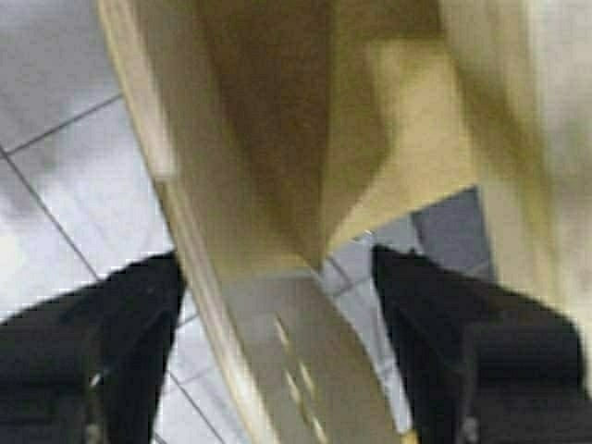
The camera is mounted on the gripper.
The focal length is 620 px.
- Estimate how far from the lens the spot at pixel <400, 232> is. Give it in millimetres. A rough figure will do.
= 1186
- nearer the camera? the spot at pixel <72, 156> or the spot at pixel <311, 46>
= spot at pixel <311, 46>
- What's the depth to the spot at pixel <299, 75>, in millimetres? A rough figure will do.
= 522
- is the spot at pixel <351, 278> more distant from the lens than the spot at pixel <101, 149>
= yes
